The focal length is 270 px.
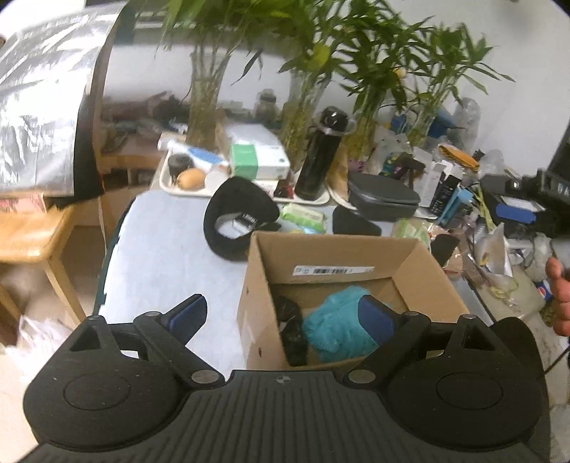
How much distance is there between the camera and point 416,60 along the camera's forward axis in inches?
24.09

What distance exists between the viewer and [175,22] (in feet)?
1.188

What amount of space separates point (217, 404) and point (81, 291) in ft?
3.326

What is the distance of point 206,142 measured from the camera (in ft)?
2.167

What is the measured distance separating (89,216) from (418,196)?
1.236 meters

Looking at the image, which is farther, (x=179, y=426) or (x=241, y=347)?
(x=241, y=347)

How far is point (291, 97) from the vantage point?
2.078 feet

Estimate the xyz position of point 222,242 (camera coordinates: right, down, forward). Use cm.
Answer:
(-11.2, 0.9, 48.3)

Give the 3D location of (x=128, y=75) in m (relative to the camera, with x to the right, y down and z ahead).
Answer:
(-0.694, -0.727, 0.870)

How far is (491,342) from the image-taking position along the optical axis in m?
0.067

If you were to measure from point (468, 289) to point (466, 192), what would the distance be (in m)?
0.318

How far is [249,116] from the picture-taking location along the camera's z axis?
1.021 metres

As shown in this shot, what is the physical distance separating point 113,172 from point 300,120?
2.493 feet

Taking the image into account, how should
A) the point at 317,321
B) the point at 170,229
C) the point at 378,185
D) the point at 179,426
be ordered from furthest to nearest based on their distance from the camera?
the point at 378,185, the point at 170,229, the point at 317,321, the point at 179,426

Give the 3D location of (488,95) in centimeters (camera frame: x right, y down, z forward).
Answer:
(120.2, -82.3, 101.5)

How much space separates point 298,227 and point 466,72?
4.951 ft

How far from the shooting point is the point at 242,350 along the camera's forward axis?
35.2 cm

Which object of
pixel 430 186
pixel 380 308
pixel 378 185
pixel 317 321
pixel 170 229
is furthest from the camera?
pixel 430 186

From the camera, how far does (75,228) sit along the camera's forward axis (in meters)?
0.910

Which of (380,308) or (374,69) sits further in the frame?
(374,69)

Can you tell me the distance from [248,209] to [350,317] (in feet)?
0.917

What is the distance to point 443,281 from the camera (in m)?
0.322

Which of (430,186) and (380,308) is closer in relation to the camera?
(380,308)
